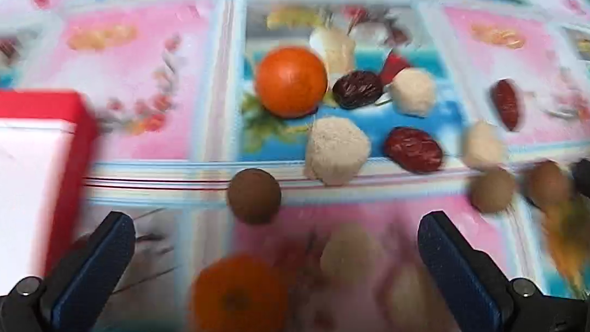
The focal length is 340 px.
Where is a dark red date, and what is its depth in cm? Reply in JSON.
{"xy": [504, 98], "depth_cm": 15.9}
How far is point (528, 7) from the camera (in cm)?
24.1
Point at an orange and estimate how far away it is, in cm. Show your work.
Pixel: (292, 76)
Endpoints: (255, 82), (327, 82)
Span in the image = 327 - 255 = 72 px
Actual span: about 3.2 cm
Distance from the camera = focal length * actual span / span in the image = 340 * 3.2 / 72 = 15.1 cm
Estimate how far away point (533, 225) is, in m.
0.124
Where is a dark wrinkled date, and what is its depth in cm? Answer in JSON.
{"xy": [410, 147], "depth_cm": 13.9}
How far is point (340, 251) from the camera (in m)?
0.125
